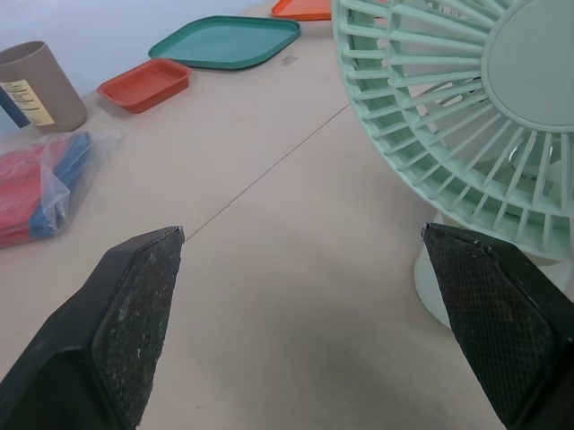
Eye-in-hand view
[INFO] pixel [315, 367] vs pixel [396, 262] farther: Pixel [396, 262].
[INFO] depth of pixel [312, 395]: 7 inches.
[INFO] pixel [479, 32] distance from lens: 4 inches.
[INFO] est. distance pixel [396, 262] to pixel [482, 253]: 7 inches.
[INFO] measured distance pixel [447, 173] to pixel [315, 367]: 5 inches.
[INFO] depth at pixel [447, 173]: 6 inches.
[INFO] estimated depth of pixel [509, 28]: 4 inches.
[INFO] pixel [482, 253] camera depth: 3 inches.
